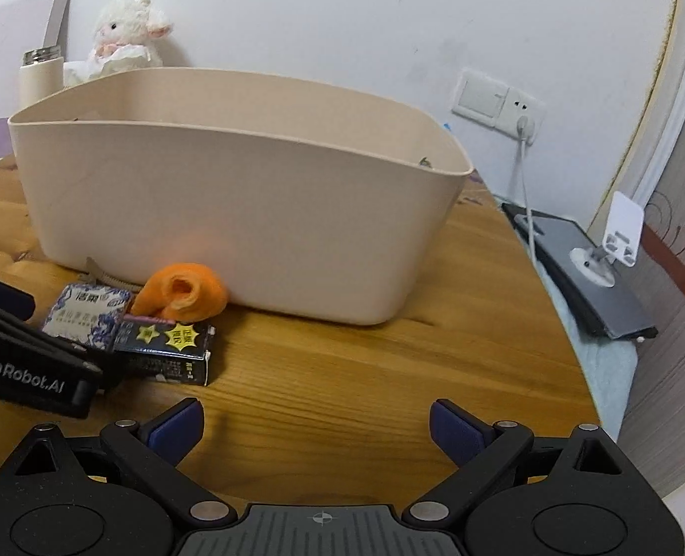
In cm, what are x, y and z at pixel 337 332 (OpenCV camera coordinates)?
(-0.3, 3.4, 23.4)

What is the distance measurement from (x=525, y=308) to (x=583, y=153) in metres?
0.515

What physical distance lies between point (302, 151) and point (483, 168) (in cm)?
59.9

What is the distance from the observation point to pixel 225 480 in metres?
0.143

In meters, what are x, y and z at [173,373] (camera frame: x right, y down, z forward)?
(-0.087, 0.048, 0.172)

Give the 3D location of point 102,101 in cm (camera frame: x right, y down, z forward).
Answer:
(-20.9, -16.5, 25.5)

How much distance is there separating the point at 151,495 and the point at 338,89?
0.337 m

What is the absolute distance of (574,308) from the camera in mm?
469

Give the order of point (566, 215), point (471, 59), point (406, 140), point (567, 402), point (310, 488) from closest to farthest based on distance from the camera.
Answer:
point (310, 488)
point (567, 402)
point (406, 140)
point (471, 59)
point (566, 215)

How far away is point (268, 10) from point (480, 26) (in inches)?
13.86

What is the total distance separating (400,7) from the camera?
1.608 feet

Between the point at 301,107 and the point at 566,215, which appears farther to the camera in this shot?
the point at 566,215

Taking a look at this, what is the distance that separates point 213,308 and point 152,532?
14.7cm

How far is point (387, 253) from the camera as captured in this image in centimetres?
19.2

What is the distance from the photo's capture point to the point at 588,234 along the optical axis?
703 mm

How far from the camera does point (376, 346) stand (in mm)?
232

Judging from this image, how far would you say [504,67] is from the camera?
53.3 centimetres

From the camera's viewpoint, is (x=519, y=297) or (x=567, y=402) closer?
(x=567, y=402)

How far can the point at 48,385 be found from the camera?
0.318ft

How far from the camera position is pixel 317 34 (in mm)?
530

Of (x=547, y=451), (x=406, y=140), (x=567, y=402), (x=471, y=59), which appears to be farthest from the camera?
(x=471, y=59)

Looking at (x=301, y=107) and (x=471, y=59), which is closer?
(x=301, y=107)

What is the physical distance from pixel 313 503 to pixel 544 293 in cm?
31.2
